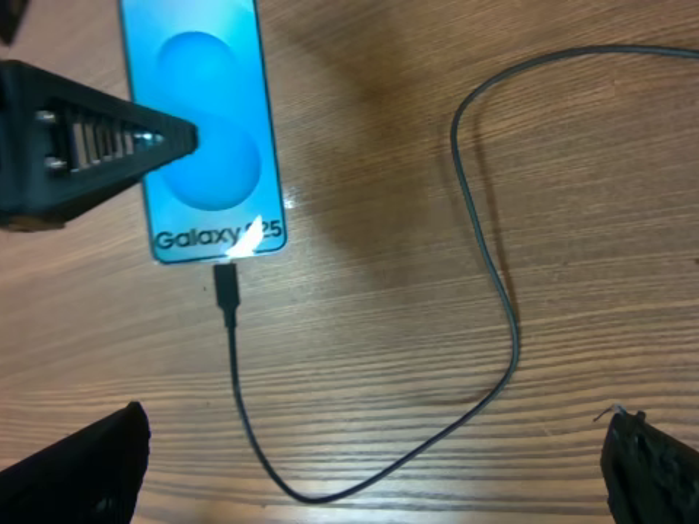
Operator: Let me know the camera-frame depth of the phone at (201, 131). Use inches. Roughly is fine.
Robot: 10 in
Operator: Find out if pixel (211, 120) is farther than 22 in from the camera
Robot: No
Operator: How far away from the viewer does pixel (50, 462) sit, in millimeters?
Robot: 71 mm
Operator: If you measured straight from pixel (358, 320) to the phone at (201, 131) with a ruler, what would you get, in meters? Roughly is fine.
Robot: 0.17 m
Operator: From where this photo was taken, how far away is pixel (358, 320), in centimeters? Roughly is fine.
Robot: 35 cm
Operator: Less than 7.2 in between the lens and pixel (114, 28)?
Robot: No
